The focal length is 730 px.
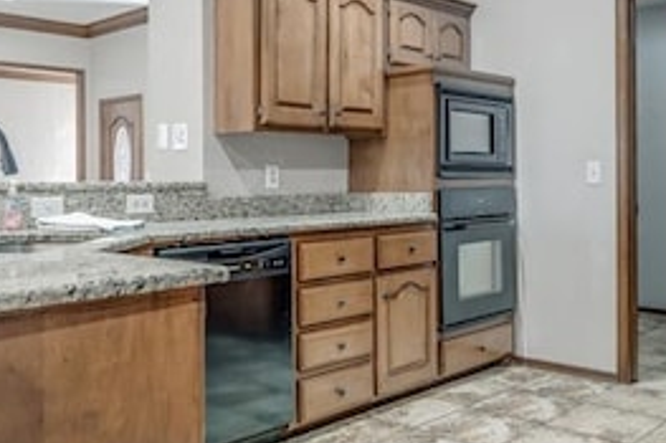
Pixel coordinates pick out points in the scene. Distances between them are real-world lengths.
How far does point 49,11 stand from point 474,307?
5.78 m

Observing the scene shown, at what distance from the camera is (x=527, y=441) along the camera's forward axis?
301 cm

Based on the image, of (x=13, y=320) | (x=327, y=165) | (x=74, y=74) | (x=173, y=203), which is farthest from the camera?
(x=74, y=74)

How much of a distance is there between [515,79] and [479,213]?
2.79 feet

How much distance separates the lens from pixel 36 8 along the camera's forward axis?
7.49 m

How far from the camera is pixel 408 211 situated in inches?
149

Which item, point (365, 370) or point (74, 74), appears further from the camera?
point (74, 74)

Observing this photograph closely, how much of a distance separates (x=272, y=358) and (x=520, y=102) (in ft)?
6.97

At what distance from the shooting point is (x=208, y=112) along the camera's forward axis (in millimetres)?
3462

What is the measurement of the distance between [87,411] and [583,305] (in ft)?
10.3

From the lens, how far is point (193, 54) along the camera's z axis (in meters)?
3.48

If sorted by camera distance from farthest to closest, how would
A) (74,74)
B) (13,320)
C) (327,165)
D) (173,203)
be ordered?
(74,74) → (327,165) → (173,203) → (13,320)

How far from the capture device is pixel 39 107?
9.23 meters

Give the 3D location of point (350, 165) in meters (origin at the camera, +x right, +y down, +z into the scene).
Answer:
(0.12, -0.33, 4.14)

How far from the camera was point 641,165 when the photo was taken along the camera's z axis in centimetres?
559

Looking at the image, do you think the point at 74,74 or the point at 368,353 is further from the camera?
the point at 74,74

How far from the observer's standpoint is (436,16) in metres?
4.11

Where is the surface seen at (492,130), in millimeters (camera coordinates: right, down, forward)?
(900, -514, 3980)

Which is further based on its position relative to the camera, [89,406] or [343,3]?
[343,3]

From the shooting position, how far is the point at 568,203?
12.9 ft

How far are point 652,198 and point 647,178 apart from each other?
6.6 inches

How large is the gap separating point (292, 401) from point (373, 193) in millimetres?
1305

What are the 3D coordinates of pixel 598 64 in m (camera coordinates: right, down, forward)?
(1.43, -0.85, 3.76)
